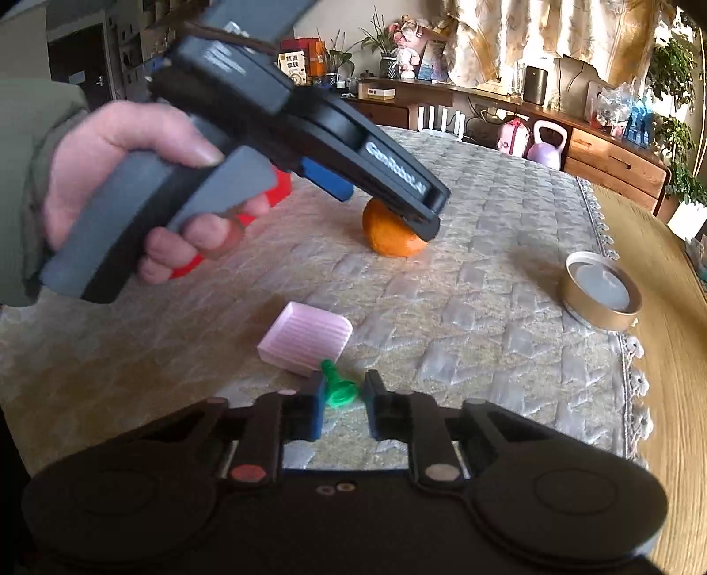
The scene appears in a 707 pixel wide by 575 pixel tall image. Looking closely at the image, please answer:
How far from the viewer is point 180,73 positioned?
0.09 m

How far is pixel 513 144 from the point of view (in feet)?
4.19

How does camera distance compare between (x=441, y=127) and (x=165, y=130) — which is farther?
(x=441, y=127)

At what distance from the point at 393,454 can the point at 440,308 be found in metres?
0.10

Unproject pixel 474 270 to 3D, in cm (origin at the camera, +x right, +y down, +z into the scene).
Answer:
(9.8, -2.4, 24.0)

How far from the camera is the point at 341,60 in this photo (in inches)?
70.59

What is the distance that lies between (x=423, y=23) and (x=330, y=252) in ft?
6.20

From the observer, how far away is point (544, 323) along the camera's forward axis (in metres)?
0.20

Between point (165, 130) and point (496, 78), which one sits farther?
point (496, 78)

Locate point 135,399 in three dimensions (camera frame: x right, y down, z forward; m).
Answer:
(-0.123, 0.056, 0.157)

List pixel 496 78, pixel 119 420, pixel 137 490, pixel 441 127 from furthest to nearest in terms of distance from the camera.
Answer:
1. pixel 441 127
2. pixel 496 78
3. pixel 119 420
4. pixel 137 490

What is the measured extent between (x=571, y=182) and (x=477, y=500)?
0.53m

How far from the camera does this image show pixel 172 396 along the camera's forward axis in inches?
6.33

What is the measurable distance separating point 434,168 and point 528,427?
1.293 ft

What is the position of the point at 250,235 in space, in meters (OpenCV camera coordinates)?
(-0.086, -0.060, 0.281)

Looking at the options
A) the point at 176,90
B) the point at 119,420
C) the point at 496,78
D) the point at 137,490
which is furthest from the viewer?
the point at 496,78

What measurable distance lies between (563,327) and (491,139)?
1.75m

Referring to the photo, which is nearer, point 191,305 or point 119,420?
point 119,420

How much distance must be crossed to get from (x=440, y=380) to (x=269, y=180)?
0.458ft

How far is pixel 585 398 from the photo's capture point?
0.15 m

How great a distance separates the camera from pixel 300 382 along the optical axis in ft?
0.56

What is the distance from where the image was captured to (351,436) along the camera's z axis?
0.15 metres

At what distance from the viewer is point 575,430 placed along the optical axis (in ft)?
0.45
